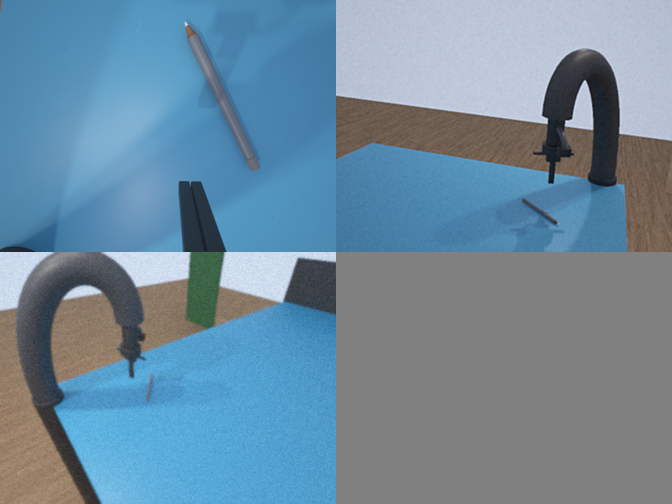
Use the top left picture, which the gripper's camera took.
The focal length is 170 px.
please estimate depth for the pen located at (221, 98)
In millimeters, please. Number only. 146
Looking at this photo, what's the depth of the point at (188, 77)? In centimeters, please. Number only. 15.3
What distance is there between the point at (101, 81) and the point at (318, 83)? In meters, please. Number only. 0.196
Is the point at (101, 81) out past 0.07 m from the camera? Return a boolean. True
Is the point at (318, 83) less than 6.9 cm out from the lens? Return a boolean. False
